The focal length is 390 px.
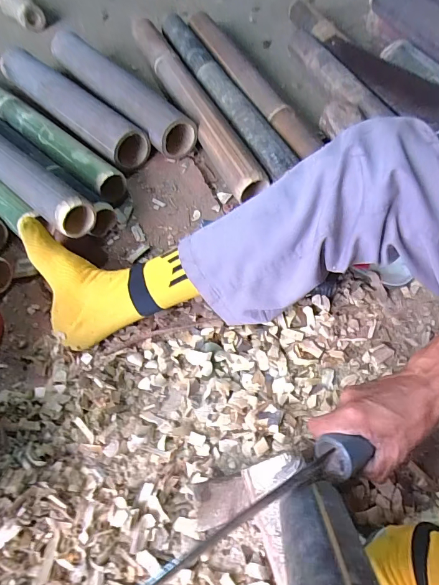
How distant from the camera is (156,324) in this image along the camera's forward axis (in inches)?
21.17

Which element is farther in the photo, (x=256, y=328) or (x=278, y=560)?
(x=256, y=328)

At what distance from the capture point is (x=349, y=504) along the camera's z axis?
411mm

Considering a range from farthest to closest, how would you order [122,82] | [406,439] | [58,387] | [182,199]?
[122,82]
[182,199]
[58,387]
[406,439]

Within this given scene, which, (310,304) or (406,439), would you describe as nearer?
(406,439)

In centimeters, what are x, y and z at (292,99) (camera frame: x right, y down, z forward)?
(15.5, -40.6, 80.7)

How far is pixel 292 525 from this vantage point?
0.292m

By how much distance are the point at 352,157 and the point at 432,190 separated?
0.080 meters

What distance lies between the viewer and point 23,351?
0.537m

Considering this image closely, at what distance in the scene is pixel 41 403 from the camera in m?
0.486

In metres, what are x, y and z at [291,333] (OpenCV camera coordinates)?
(0.096, 0.054, 0.515)

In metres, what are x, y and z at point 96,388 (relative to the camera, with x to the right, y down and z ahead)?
(-0.154, 0.120, 0.487)

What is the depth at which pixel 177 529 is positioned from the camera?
0.414 m

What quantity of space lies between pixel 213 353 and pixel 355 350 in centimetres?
18.7

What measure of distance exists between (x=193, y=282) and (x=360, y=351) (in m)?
0.236

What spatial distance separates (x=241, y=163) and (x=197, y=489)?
1.542 ft

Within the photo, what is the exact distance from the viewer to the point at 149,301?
1.622 ft

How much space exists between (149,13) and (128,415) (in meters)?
1.230

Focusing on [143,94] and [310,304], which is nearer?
[310,304]

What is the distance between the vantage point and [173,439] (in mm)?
463

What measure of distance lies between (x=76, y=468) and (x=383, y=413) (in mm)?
351

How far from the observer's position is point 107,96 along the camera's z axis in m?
0.763

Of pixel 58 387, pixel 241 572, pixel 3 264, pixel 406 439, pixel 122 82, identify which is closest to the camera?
pixel 406 439
